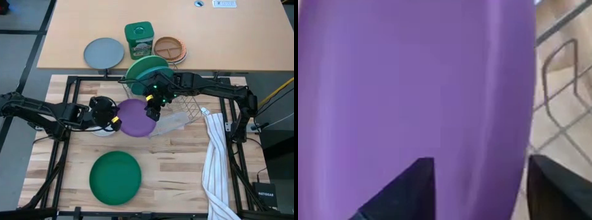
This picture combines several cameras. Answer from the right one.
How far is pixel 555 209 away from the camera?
0.086 m

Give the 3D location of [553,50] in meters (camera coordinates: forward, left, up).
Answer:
(0.372, -0.095, 0.053)

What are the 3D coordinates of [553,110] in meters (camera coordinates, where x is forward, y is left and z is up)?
(0.359, -0.092, -0.001)

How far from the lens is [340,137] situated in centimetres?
19.2

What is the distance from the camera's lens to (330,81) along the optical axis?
20.4 cm

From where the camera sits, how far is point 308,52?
0.217 metres

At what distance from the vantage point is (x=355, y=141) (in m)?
0.182

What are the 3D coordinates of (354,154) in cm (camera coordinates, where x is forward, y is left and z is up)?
(18.1, 3.9, -1.9)

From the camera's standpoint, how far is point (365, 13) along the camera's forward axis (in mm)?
185

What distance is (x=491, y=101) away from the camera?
80mm

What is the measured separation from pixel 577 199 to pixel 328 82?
15.3 centimetres

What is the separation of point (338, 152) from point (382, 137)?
1.41 inches

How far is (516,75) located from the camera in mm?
82

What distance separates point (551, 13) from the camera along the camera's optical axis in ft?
1.242
